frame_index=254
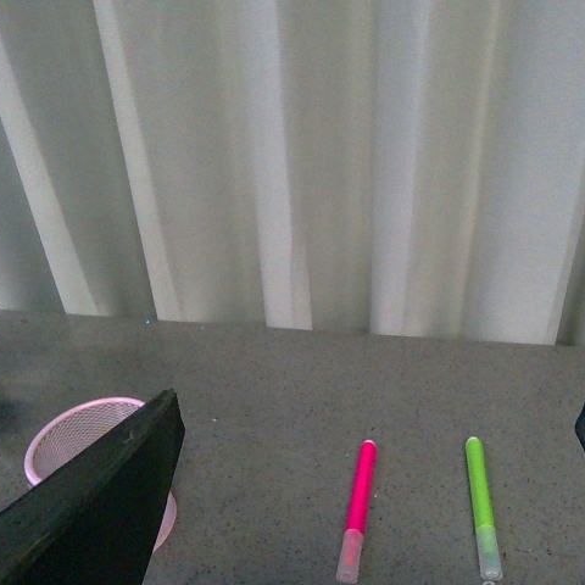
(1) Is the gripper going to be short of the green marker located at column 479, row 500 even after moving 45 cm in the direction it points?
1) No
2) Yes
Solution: 1
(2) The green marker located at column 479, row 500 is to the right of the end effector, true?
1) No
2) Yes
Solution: 2
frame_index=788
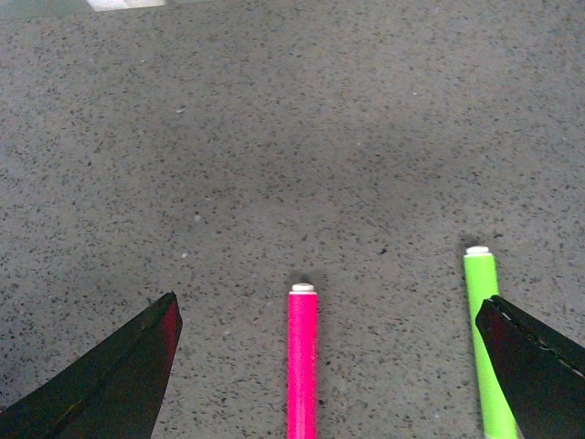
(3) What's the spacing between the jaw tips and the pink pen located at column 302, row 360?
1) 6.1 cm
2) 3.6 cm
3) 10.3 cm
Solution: 3
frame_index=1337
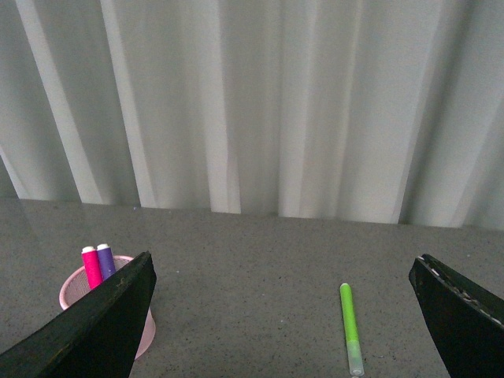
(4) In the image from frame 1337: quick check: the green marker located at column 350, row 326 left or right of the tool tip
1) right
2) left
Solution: 1
